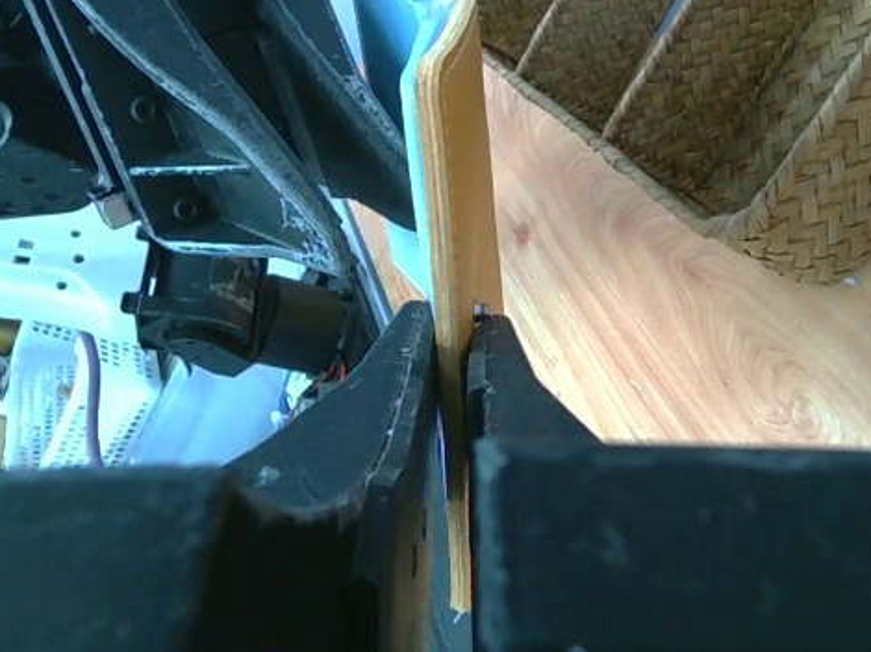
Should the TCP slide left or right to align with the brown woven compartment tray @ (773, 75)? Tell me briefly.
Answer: Right, judging by the image.
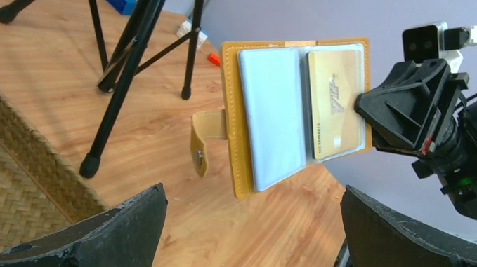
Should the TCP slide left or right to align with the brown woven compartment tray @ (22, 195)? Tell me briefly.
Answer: Left, judging by the image.
